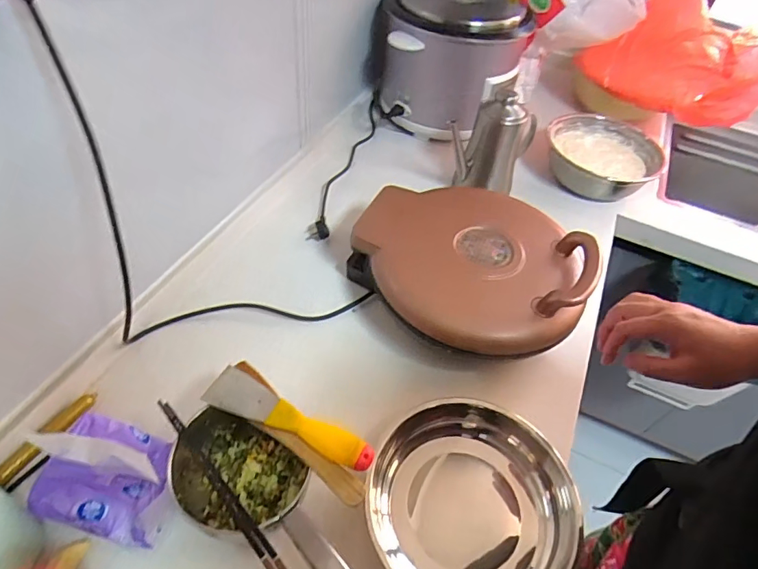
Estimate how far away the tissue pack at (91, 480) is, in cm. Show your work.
Opposite edges: (43, 467), (169, 509)
Real size ≈ 13.8 cm
Size in the image = √((169 - 43)² + (509 - 467)²) = 133 px
Focal length ≈ 480 px
Distance = focal length × real size / size in the image = 480 × 13.8 / 133 = 49.8 cm
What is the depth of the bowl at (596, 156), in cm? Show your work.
Opposite edges: (548, 157), (665, 157)
Real size ≈ 24.2 cm
Size in the image = 665 - 548 = 117 px
Distance = focal length × real size / size in the image = 480 × 24.2 / 117 = 99.3 cm
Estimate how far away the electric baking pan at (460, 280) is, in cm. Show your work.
Opposite edges: (351, 248), (599, 248)
Real size ≈ 37.2 cm
Size in the image = 599 - 351 = 248 px
Distance = focal length × real size / size in the image = 480 × 37.2 / 248 = 72.0 cm
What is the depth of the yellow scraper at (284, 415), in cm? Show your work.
Opposite edges: (214, 381), (372, 460)
Real size ≈ 18.7 cm
Size in the image = √((372 - 214)² + (460 - 381)²) = 177 px
Distance = focal length × real size / size in the image = 480 × 18.7 / 177 = 50.7 cm
